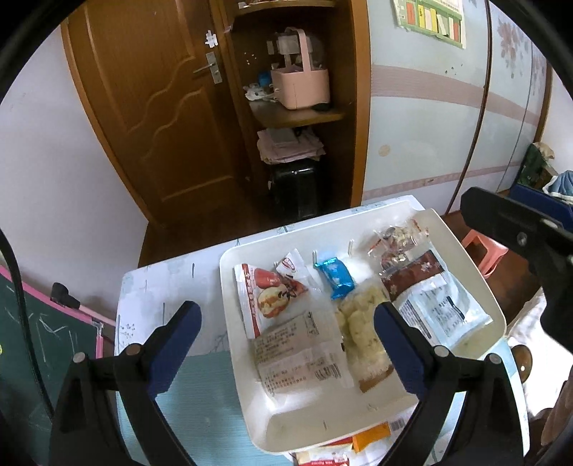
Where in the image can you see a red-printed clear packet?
(272,296)

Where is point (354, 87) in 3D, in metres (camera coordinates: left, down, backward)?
(-0.213, -0.479, -0.530)

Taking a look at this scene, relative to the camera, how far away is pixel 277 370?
212 millimetres

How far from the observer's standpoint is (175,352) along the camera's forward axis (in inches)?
3.01

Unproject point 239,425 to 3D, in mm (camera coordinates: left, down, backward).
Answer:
(59, 239, -211)

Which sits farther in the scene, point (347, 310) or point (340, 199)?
point (340, 199)

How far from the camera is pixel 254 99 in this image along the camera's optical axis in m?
0.881

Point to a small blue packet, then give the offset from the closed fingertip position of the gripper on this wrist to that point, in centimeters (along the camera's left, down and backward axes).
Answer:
[336,277], offset (-7.4, 1.4, -17.3)

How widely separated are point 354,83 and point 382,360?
0.701 meters

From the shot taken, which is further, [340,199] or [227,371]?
[340,199]

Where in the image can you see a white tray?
(229, 286)

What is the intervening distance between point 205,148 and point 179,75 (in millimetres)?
499

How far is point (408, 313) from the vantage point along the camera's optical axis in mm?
227

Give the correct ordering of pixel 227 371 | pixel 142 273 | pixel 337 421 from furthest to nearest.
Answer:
1. pixel 142 273
2. pixel 227 371
3. pixel 337 421

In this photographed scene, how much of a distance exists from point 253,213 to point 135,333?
115.2 centimetres

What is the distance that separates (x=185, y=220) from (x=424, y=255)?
1.508 m

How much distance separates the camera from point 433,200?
41.80 inches

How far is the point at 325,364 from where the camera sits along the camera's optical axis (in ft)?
0.642

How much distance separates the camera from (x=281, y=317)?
25.5 cm

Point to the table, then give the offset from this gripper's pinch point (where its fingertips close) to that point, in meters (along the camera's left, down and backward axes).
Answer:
(157,286), offset (0.242, 0.049, -0.233)

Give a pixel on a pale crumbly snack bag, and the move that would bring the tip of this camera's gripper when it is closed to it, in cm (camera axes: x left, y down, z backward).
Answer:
(358, 323), offset (-8.8, 6.1, -10.9)

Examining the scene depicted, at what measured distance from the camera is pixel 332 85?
634 mm

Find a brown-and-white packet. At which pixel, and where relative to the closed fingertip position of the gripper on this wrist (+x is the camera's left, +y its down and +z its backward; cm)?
[425, 296], offset (-17.2, 3.1, -9.3)
